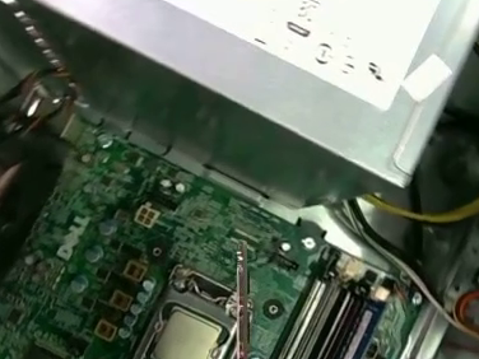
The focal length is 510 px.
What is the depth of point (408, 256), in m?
0.299
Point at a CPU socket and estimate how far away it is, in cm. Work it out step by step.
Pixel: (186, 344)
Endpoints: (152, 318), (229, 353)
Apparent span = √((229 - 152)² + (353 - 318)²) = 85 px
Physical span ≈ 4.7 cm
Distance = focal length · physical span / apparent span = 510 · 4.7 / 85 = 28.2 cm
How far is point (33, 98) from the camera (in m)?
0.242
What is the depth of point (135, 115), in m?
0.254
